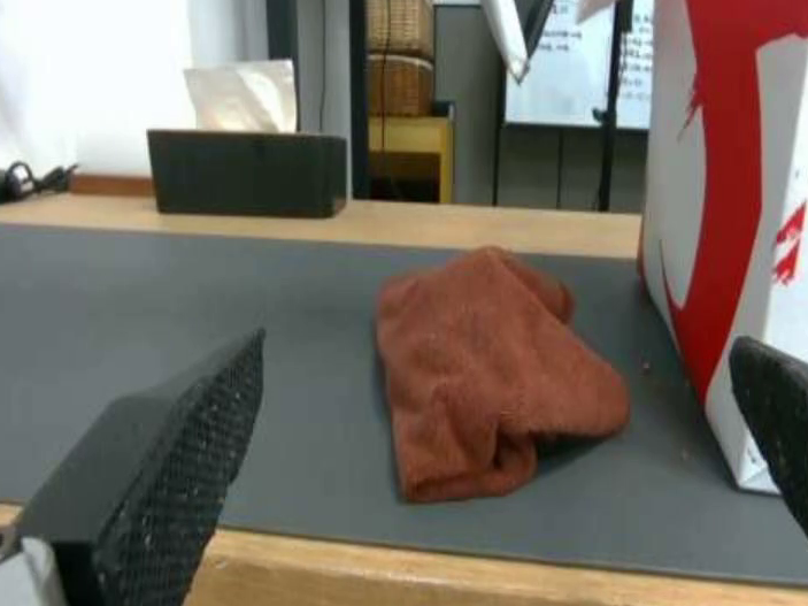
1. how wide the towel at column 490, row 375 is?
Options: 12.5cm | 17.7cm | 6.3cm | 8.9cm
8.9cm
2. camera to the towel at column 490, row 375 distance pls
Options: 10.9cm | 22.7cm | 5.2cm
22.7cm
